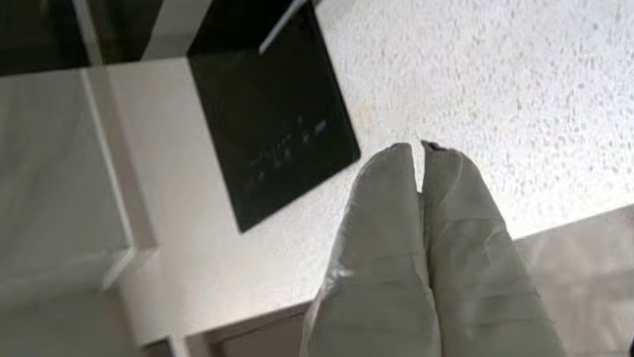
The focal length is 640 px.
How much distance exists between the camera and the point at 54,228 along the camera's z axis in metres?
1.186

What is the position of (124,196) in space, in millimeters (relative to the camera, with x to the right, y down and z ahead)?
(-364, 34, 1223)

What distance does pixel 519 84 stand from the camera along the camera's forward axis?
0.340 m

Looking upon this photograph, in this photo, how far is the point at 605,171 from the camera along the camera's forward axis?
1.000 feet

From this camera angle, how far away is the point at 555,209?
338mm

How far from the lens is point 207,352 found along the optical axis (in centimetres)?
125.4

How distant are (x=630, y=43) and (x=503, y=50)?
0.253 feet

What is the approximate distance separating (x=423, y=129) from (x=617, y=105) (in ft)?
0.494

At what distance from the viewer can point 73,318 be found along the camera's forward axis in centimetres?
170.6

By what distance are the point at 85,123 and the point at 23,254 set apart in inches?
10.71

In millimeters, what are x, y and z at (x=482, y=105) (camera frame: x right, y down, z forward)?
(97, -43, 369)

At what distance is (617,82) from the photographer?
0.289 m

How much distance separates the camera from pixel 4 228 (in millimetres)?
1159

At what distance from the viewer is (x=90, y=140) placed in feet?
4.085

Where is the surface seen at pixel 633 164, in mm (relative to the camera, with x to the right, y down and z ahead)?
(149, -7, 291)

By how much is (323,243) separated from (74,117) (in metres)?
0.835
